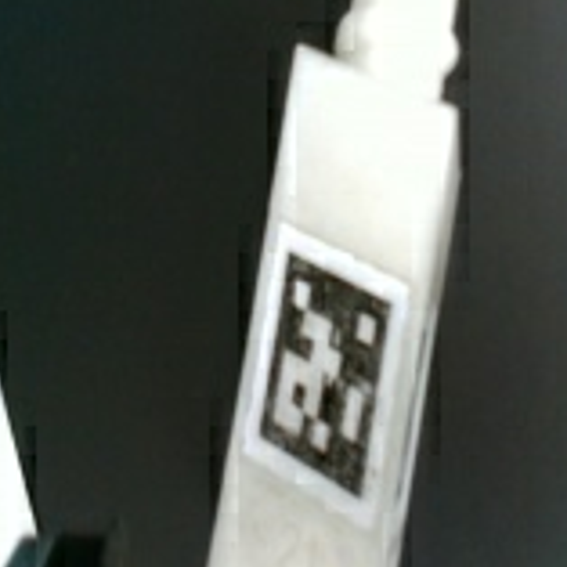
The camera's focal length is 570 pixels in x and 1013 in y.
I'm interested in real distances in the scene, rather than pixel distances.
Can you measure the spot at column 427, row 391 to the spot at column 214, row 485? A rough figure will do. 5 cm
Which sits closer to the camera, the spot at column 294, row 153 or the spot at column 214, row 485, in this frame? the spot at column 294, row 153
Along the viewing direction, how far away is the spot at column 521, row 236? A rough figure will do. 12 cm
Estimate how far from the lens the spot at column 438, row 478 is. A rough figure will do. 12 cm
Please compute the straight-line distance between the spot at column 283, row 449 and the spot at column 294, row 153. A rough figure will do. 3 cm
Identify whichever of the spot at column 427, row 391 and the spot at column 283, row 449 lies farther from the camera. the spot at column 427, row 391
